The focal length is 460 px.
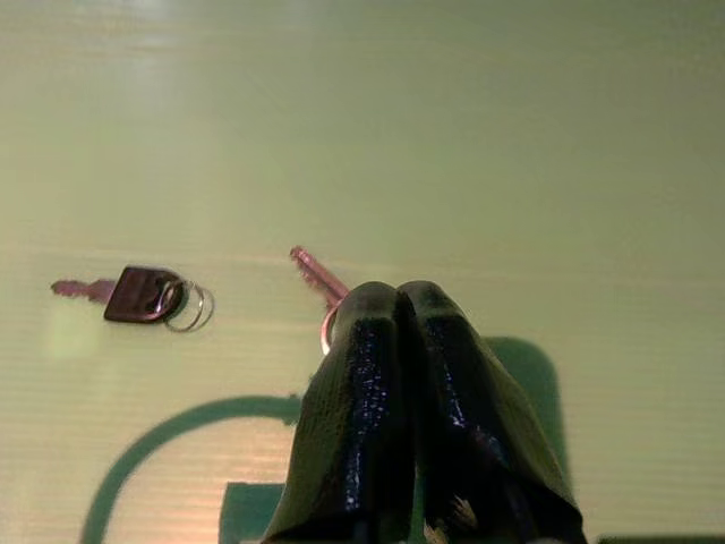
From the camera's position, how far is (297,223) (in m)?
0.168

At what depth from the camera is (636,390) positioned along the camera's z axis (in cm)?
14.2

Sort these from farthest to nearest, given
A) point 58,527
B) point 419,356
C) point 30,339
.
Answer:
point 30,339 → point 58,527 → point 419,356

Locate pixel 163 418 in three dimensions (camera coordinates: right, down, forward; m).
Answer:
(-0.059, 0.044, 0.134)

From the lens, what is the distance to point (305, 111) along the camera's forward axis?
0.197 meters

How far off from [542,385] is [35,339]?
160 millimetres

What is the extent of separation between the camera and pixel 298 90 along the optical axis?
204 mm

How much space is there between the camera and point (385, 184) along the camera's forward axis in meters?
0.179

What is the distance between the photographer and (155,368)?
141mm

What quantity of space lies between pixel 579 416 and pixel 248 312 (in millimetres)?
109

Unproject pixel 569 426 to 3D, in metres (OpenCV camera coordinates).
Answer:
(0.062, 0.047, 0.137)

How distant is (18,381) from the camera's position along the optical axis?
13.8 cm

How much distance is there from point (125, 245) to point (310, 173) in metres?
0.073

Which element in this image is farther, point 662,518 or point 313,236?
point 313,236

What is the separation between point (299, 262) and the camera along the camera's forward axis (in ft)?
0.526

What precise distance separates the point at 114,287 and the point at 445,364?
0.129m

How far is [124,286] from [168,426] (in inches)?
2.01

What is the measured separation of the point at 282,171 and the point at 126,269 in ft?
0.220

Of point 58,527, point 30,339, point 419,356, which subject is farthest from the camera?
point 30,339

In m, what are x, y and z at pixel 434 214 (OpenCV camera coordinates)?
(0.027, -0.021, 0.172)

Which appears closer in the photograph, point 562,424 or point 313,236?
point 562,424

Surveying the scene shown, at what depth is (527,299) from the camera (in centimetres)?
15.6

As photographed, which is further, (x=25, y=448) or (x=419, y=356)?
(x=25, y=448)
